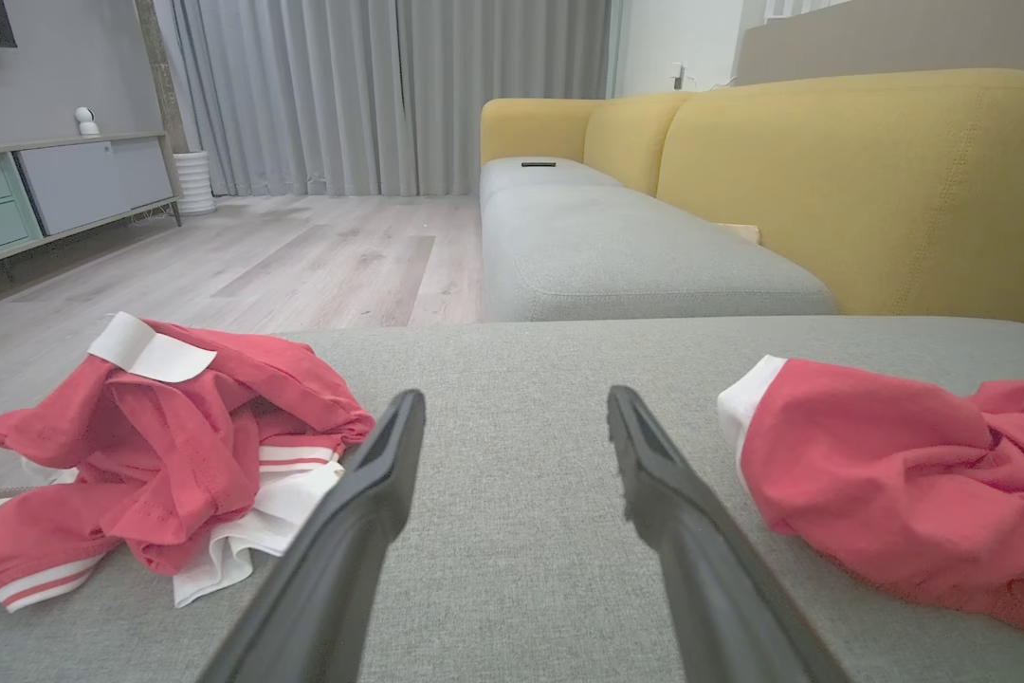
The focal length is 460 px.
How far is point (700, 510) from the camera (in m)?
0.071
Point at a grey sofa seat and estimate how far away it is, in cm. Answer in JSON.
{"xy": [519, 586], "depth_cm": 22.8}
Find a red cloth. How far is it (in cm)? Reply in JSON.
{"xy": [949, 489], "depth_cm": 21.3}
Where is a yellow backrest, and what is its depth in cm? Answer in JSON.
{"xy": [911, 178], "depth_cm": 68.5}
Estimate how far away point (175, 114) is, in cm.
279.1
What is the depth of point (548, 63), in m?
3.429
